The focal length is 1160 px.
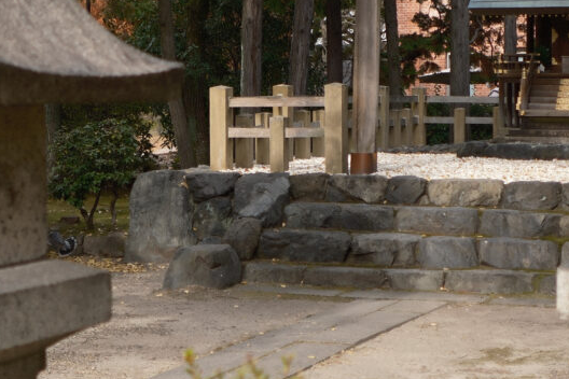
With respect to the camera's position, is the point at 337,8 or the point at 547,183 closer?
the point at 547,183

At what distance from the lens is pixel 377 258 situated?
10.8 m

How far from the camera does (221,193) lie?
11928 millimetres

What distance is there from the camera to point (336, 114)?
475 inches

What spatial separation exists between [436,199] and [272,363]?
424 centimetres

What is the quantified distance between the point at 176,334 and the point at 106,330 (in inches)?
23.9

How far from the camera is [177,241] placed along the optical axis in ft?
39.9

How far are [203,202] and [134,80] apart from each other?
28.6ft

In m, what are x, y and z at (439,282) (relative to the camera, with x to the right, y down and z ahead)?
(1.39, 0.84, 10.47)

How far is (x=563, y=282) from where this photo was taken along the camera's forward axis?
5.16 metres

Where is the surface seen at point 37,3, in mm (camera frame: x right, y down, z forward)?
(-715, -538, 3338)

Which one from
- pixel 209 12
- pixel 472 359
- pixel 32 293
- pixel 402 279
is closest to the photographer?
pixel 32 293

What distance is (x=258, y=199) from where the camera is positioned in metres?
11.4

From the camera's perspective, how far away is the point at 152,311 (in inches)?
378

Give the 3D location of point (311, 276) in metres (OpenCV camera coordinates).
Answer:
(0.25, 0.81, 10.76)

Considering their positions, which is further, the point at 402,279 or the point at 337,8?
the point at 337,8

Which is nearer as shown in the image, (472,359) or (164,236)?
(472,359)

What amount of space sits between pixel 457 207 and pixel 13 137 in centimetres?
796

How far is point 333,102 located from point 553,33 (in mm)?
10116

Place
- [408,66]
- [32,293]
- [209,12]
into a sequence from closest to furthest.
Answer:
[32,293]
[209,12]
[408,66]

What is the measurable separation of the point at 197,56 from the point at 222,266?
432 inches

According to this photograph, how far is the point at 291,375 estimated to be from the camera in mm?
6951

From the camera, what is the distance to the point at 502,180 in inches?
444
